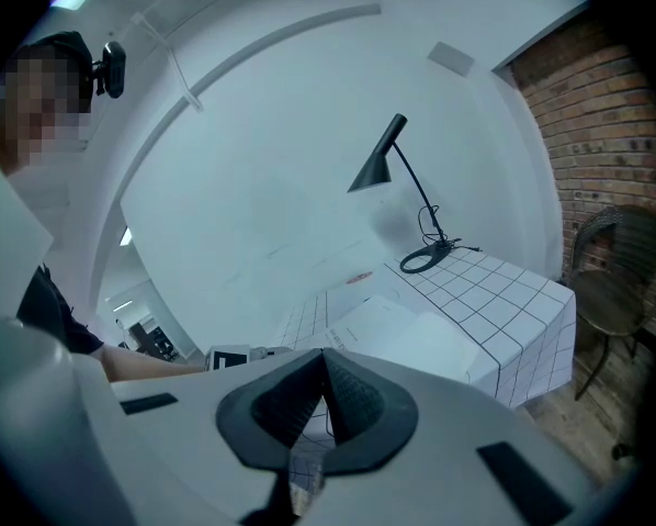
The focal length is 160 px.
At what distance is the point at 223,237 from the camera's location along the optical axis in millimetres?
789

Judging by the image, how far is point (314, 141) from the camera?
65.3cm

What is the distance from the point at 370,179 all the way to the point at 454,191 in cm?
52.6

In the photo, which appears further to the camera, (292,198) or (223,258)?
(223,258)

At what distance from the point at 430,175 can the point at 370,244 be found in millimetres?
443

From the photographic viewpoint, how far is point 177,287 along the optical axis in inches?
35.51

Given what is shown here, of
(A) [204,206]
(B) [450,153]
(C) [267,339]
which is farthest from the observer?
(C) [267,339]

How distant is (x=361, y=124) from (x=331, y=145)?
17.2 centimetres

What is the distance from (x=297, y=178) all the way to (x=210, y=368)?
0.747m

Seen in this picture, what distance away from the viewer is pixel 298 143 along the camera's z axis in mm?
659

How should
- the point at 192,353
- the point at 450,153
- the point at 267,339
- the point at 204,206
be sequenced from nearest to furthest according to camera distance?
the point at 450,153 → the point at 204,206 → the point at 267,339 → the point at 192,353

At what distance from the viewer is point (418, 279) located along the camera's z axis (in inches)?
19.69

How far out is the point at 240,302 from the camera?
878 mm

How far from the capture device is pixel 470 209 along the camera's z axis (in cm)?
67.7

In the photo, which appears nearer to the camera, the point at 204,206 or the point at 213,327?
the point at 204,206

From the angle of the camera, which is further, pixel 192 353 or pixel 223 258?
pixel 192 353

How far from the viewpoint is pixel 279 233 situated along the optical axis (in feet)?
2.514

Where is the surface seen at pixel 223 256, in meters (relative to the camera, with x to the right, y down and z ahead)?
(-0.575, -0.039, 0.816)

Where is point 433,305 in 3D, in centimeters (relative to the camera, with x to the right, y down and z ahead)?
(26.2, 10.4, 36.3)

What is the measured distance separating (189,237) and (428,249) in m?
1.238

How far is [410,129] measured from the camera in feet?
1.999

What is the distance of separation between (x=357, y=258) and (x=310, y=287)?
0.875 feet

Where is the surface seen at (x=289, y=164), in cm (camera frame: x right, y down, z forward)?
(-17.6, -45.4, 68.5)
